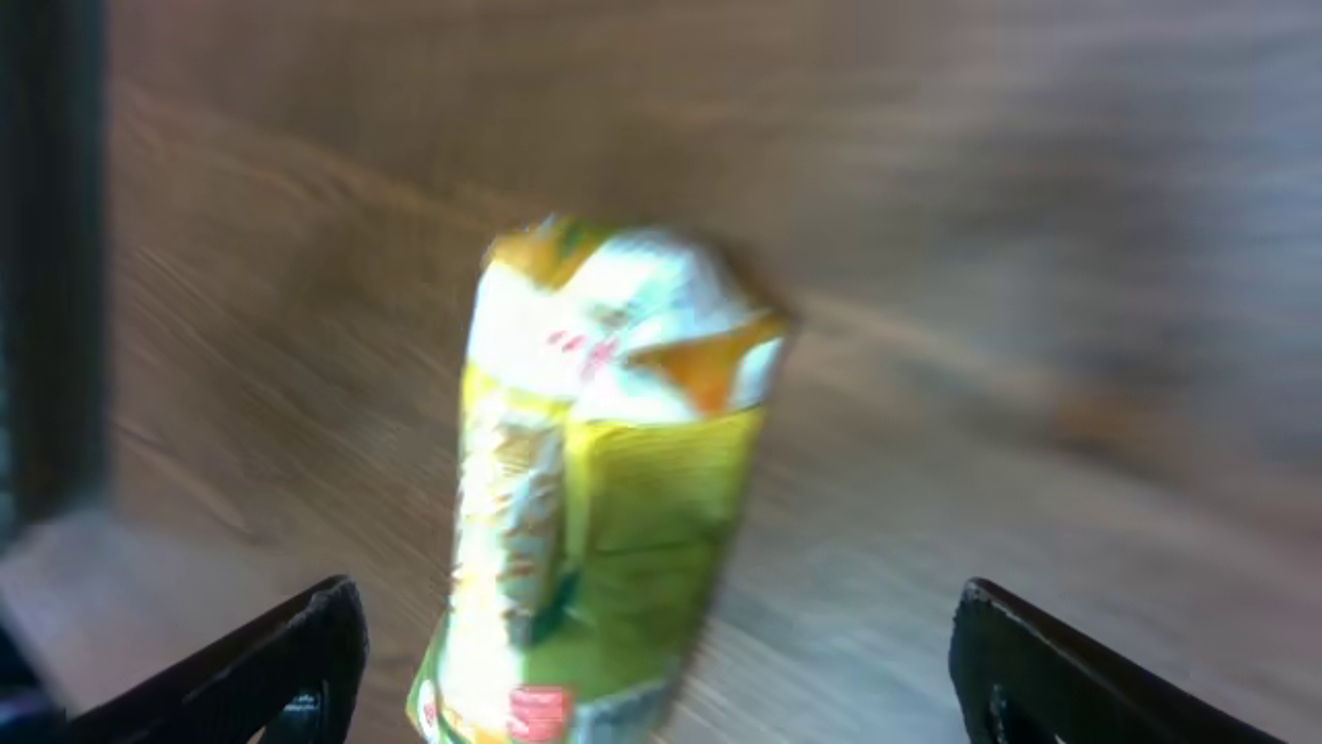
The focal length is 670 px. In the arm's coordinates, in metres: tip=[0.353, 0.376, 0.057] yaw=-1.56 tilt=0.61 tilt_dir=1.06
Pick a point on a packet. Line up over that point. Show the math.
Packet: pixel (626, 339)
Going straight down, the gripper lands at: (801, 495)
Offset right in the picture ≈ -0.023 m
Offset up in the picture ≈ 0.035 m
Picture right, in the arm's axes = (cos(yaw), sin(yaw)) = (cos(-1.56), sin(-1.56)) = (0.011, -1.000)
Picture up, in the arm's axes = (-sin(yaw), cos(yaw)) = (1.000, 0.011)
Move = offset right · picture right + offset up · picture up = -0.023 · (0.011, -1.000) + 0.035 · (1.000, 0.011) = (0.035, 0.023) m
New position = tip + move = (0.353, 0.376) + (0.035, 0.023) = (0.388, 0.399) m
Distance to move = √(0.035² + 0.023²) = 0.042 m
Lined up to begin with (within 0.02 m)? 0.042 ≥ 0.02, so no
